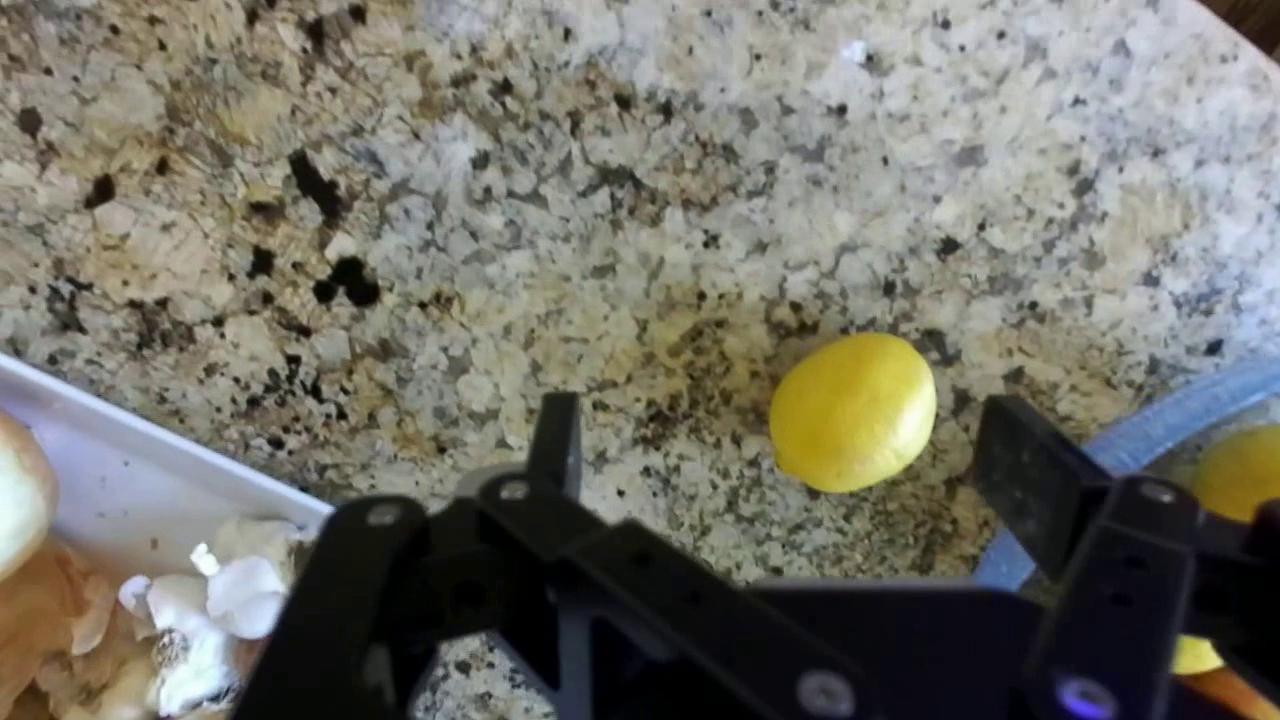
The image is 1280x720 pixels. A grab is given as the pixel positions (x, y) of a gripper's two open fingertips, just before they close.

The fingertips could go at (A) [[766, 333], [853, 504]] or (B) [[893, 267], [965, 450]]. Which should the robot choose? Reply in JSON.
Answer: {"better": "A", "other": "slips"}

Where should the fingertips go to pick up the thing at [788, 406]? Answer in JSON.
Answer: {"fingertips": [[747, 367], [941, 445]]}

